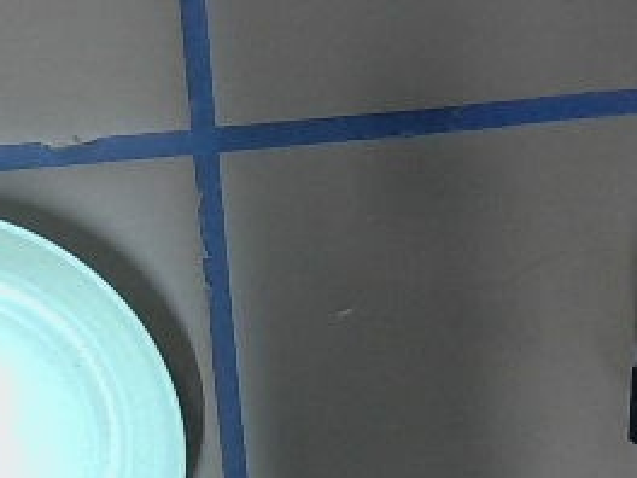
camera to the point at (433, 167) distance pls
Roughly 45.2 centimeters

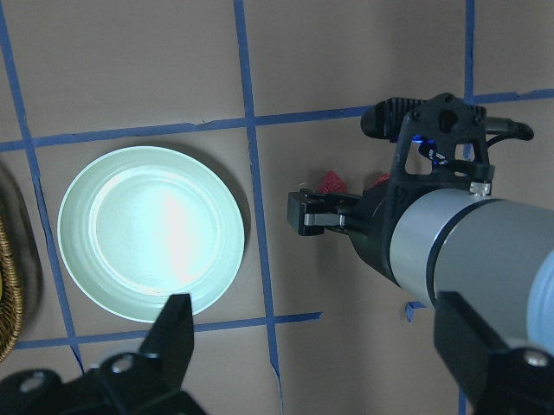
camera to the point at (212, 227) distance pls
Roughly 45.0 centimeters

